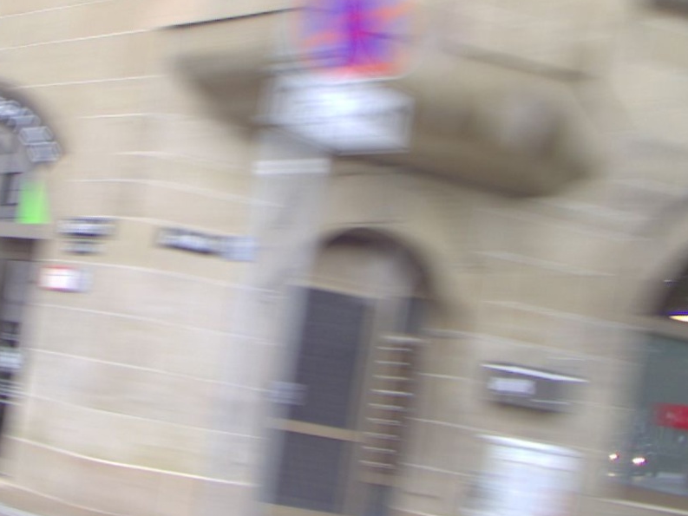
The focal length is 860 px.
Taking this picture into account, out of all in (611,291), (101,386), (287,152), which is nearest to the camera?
(287,152)

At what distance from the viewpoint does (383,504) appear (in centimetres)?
761

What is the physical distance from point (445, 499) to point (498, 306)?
1649 millimetres

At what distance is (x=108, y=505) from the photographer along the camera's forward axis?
654 cm

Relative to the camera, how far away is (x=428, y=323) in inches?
309

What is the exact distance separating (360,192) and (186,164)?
1.47 meters

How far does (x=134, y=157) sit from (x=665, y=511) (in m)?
5.63

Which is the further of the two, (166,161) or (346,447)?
(346,447)

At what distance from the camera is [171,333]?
22.4ft

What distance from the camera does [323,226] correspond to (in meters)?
7.21

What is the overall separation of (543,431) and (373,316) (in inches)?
69.0

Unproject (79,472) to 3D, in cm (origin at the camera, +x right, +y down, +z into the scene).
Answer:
(-214, 167, 664)

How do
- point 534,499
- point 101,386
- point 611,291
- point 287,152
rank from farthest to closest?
point 611,291
point 534,499
point 101,386
point 287,152

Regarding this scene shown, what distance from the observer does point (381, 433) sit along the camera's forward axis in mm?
7608

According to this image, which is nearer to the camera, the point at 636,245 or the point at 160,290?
the point at 160,290

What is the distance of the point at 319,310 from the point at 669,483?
11.8ft

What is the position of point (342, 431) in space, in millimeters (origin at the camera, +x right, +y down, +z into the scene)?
(-13, 1471, 7518)

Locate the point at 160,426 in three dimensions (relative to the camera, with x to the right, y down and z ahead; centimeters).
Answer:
(-148, 130, 672)

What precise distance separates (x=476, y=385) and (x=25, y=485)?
3.97 meters

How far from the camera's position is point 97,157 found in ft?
23.7

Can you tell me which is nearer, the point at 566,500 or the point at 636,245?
the point at 566,500

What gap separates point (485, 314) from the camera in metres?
7.60

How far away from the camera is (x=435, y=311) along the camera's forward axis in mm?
7712
